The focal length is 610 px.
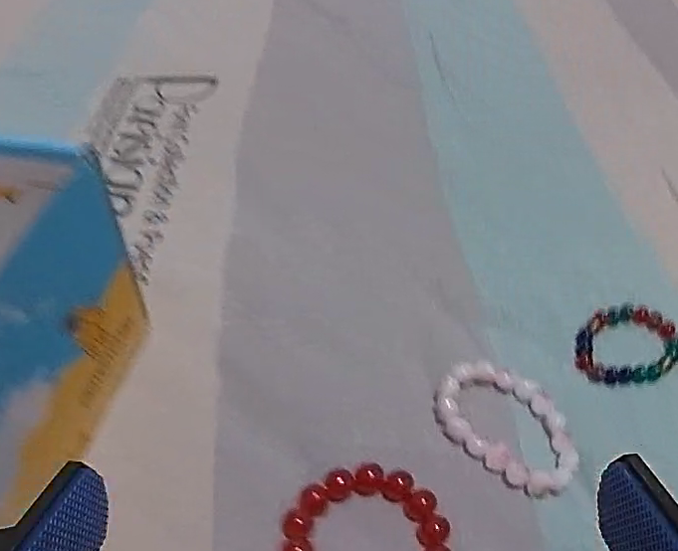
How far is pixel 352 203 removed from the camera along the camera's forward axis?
1.338 ft

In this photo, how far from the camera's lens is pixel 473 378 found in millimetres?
306

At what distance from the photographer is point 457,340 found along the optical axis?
329 millimetres

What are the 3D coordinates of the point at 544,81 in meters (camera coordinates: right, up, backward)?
(0.199, 0.192, -0.556)

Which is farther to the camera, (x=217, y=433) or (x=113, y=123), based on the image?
(x=113, y=123)

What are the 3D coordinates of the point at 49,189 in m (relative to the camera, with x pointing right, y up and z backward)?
(-0.129, 0.039, -0.250)

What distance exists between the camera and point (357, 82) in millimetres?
531

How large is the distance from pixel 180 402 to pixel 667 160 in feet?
1.460

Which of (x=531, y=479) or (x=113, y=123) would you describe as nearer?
(x=531, y=479)

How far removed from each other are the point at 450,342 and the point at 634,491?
0.782 feet

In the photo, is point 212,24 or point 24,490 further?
point 212,24

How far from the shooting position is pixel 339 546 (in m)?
0.249

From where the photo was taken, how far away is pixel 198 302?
0.338 meters

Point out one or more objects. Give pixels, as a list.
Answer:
- pale pink bracelet [506,429]
- multicoloured bracelet [630,345]

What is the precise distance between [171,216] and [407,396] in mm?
197

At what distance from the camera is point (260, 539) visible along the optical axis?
24.8cm

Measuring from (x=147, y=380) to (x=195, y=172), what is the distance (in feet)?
0.595

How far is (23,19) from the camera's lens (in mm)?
633
